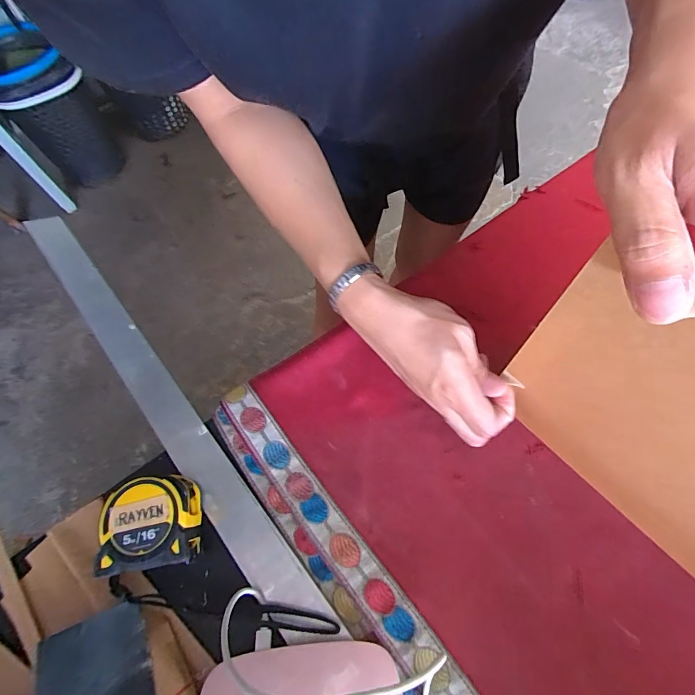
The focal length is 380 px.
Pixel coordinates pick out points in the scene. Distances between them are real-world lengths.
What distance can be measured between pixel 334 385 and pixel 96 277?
0.296 metres

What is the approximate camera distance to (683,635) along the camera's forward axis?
0.259 metres

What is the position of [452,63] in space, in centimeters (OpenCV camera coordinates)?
(7.6, -20.6, 27.9)

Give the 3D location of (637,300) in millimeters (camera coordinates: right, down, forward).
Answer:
(113, -18, 150)

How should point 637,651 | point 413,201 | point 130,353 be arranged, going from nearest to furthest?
1. point 637,651
2. point 130,353
3. point 413,201

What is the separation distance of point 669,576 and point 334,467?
251 millimetres

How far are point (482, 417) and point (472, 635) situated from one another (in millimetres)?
148

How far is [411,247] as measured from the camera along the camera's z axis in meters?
0.683

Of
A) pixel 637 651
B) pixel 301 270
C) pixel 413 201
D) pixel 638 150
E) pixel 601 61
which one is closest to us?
pixel 638 150

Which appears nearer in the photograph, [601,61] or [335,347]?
[335,347]

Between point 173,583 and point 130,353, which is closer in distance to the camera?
point 173,583

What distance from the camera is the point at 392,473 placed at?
1.030 ft

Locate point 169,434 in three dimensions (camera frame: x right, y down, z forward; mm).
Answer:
(-154, 75, 333)

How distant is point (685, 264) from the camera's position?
140mm

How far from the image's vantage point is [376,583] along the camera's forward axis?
276 millimetres

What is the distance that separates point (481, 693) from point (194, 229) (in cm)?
172.8

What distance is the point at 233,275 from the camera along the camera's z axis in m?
1.347

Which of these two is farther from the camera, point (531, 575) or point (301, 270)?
point (301, 270)

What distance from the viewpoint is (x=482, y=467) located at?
12.40 inches

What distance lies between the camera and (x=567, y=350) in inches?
8.93

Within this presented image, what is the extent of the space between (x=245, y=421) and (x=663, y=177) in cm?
30.6

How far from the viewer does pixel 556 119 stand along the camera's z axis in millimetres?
1620

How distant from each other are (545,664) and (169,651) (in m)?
0.256
